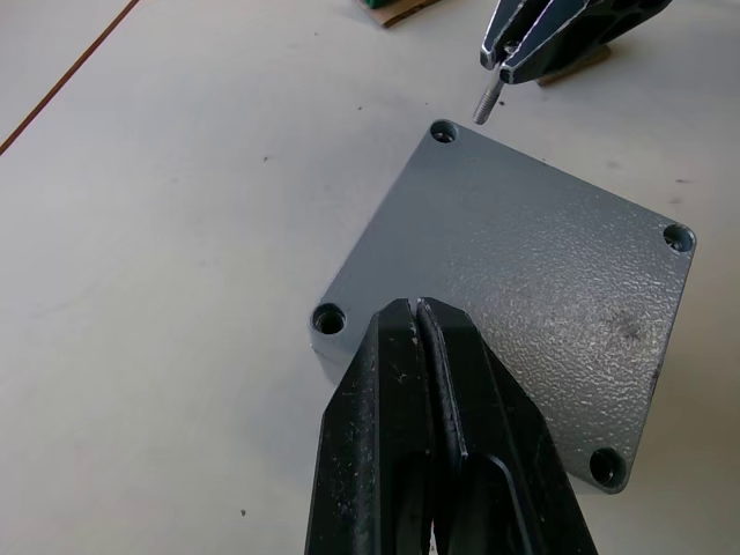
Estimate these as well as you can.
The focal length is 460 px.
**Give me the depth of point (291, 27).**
219 mm

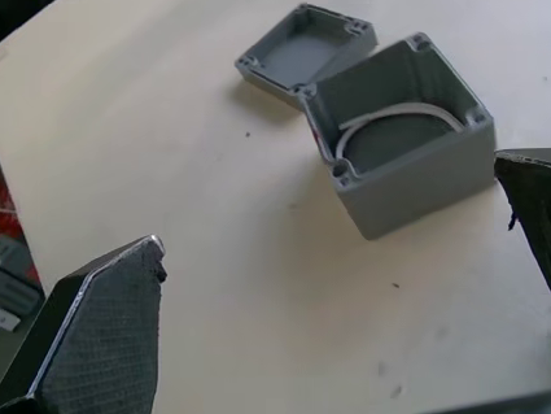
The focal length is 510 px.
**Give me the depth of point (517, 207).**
99 mm

